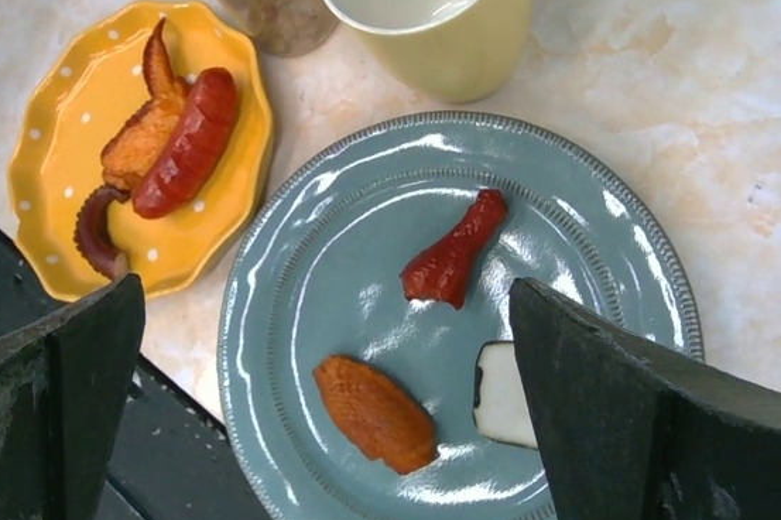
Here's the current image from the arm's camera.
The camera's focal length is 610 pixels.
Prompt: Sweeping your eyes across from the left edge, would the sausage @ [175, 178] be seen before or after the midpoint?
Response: before

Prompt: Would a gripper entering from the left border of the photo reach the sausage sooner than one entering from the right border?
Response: yes

